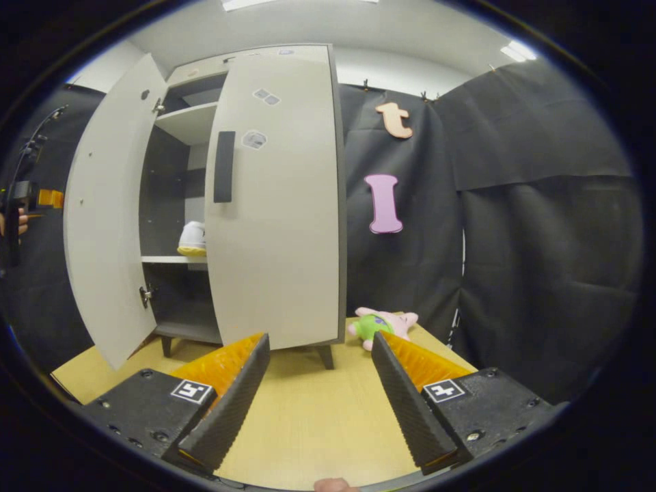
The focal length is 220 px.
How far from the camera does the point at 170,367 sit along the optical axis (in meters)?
0.369

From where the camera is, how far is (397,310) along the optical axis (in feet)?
3.311

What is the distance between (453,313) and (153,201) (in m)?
1.494

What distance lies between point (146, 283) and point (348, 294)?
0.789 metres

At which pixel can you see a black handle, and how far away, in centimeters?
(224, 166), 31.4 centimeters

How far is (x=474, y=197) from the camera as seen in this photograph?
0.885 m

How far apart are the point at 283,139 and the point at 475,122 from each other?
1039mm

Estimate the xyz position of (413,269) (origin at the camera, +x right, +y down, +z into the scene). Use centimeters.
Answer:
(41.7, 12.7, 100.0)

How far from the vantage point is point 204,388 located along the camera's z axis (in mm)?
61

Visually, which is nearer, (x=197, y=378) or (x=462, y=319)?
(x=197, y=378)

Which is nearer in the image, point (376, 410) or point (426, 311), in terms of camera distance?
point (376, 410)

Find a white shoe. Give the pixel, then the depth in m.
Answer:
(193,239), 0.384 m

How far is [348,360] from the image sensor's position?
510 mm

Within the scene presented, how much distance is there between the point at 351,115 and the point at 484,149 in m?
0.696

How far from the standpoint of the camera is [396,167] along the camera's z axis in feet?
3.100

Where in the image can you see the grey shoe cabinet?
[260,58]

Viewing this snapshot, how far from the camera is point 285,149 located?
0.380 m

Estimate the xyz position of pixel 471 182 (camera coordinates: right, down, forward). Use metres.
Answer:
(0.717, -0.359, 0.881)

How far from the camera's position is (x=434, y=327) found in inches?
42.20

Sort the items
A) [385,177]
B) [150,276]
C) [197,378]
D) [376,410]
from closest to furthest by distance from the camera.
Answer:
1. [197,378]
2. [376,410]
3. [150,276]
4. [385,177]
